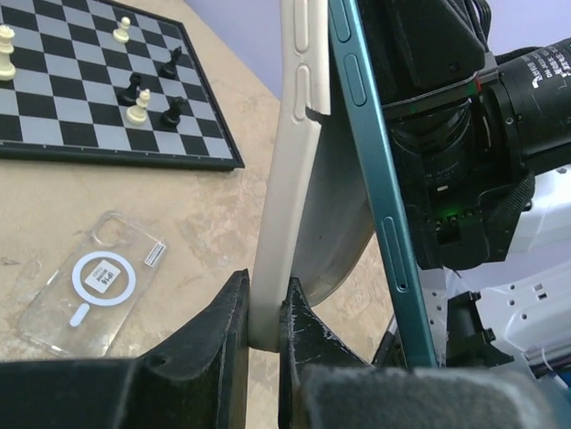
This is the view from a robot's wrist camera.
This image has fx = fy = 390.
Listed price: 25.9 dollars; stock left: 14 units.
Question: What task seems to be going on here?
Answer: Handling phone cases with grippers

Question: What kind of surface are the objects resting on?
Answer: They are on a beige, stone-patterned tabletop.

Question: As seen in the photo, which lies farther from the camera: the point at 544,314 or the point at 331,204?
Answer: the point at 544,314

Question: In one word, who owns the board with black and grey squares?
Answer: Unknown

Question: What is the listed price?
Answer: 25.9 dollars

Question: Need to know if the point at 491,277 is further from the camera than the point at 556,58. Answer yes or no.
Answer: yes

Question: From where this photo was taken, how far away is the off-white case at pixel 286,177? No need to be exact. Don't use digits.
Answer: eleven centimetres

